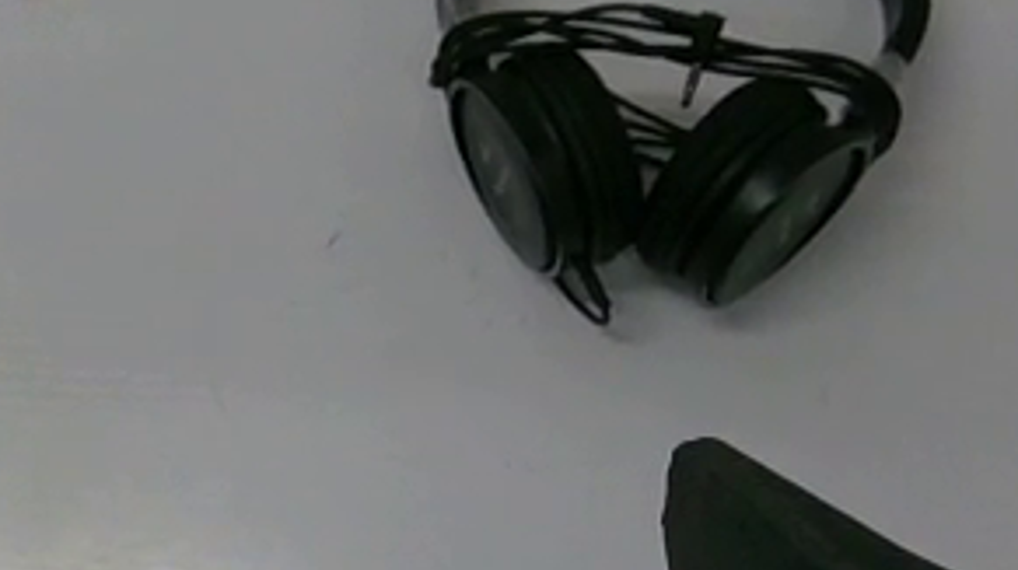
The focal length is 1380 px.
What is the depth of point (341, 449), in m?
0.428
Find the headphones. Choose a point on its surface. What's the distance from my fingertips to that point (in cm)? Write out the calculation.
Where the fingertips would meet: pixel (263, 467), depth ≈ 14.9 cm
Headphones: pixel (585, 176), depth ≈ 38.6 cm
Ahead = object depth - fingertip depth = 38.6 - 14.9 = 23.7 cm
Right of the fingertips ≈ 8.1 cm
Down from the fingertips ≈ -5.1 cm
Distance = √(ahead² + right² + down²) = √(23.7² + 8.1² + (-5.1)²) = 25.6 cm
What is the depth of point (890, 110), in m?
0.394
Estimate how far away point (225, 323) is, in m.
0.446
